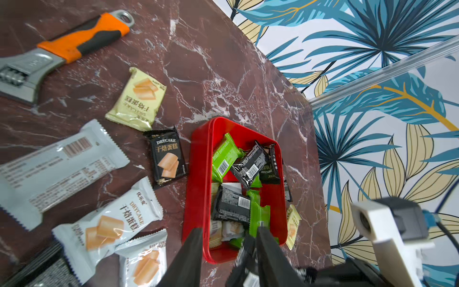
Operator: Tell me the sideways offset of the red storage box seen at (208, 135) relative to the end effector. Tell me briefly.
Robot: 3 centimetres left, roughly.
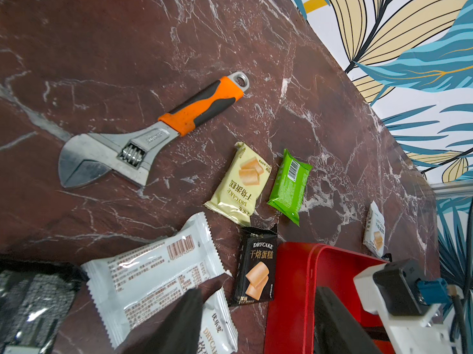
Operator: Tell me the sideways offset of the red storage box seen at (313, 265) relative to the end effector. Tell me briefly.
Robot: 6 centimetres right, roughly.
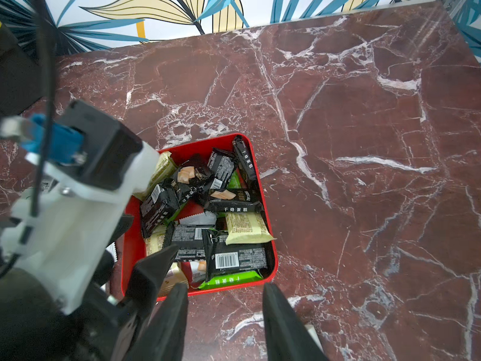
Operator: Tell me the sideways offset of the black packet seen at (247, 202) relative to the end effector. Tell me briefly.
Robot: 3 centimetres right, roughly.
